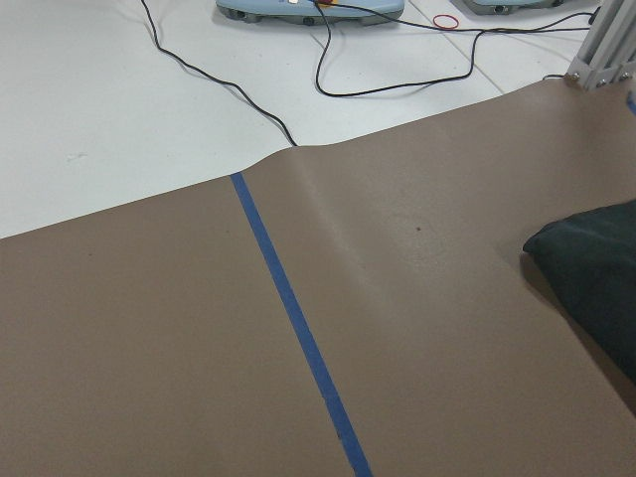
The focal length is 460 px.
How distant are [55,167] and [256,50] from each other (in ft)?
1.089

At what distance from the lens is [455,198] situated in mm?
397

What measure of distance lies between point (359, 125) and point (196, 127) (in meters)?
0.211

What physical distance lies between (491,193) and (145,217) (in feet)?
0.966

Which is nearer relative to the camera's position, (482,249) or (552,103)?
(482,249)

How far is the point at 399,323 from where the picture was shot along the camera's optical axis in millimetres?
330

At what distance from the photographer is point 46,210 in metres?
0.514

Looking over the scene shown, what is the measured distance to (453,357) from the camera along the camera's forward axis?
0.316 m

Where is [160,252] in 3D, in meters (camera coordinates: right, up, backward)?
(-0.124, -0.009, -0.362)

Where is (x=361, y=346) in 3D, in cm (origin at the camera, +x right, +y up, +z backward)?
(3.0, -7.3, -32.0)

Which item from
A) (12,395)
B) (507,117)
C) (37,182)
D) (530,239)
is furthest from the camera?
(37,182)

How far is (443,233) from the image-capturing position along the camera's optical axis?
37.7 centimetres

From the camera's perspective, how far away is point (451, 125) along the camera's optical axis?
1.474 ft

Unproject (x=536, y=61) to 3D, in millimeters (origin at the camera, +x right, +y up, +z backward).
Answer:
(326, 270, -692)

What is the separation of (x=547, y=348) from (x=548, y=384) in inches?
1.02

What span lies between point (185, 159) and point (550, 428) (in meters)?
0.465

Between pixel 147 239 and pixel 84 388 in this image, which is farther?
pixel 147 239

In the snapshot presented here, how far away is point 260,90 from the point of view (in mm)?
641

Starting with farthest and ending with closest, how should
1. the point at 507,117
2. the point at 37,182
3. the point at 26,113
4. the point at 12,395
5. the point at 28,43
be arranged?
the point at 28,43
the point at 26,113
the point at 37,182
the point at 507,117
the point at 12,395

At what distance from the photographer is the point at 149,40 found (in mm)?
707

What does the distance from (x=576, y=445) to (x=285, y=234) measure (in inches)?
9.65

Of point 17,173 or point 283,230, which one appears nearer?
point 283,230

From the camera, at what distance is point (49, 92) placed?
2.068 ft
